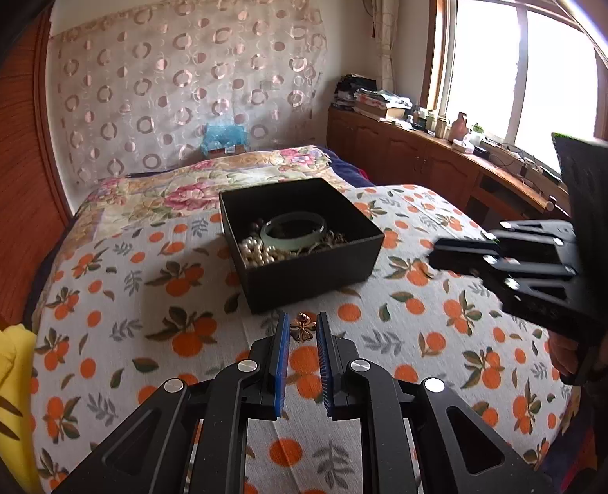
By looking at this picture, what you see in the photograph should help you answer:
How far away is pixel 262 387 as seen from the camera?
0.067 m

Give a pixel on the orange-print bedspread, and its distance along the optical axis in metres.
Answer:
(147, 307), 0.192 metres

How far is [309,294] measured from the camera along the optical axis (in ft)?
0.706

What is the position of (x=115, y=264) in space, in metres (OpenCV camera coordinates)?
(-0.232, 0.018, 0.229)

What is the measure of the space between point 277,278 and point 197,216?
194 millimetres

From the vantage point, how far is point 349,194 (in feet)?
1.269

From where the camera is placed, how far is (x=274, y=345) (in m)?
0.087

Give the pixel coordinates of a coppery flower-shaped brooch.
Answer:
(303, 329)

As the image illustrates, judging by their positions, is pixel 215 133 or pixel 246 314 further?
pixel 215 133

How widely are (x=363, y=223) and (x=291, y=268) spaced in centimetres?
9.4

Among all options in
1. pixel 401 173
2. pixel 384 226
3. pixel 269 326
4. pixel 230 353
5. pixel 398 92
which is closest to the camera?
pixel 230 353

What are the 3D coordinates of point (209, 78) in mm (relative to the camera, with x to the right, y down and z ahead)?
(-728, -1330, 1437)

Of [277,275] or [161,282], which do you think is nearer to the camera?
[277,275]

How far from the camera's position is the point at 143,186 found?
3.345 feet

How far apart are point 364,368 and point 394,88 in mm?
2326

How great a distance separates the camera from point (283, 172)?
118.1 centimetres

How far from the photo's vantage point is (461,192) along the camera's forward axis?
1.143m

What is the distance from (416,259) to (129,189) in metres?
1.286

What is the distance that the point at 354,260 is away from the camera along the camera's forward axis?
21.1 cm
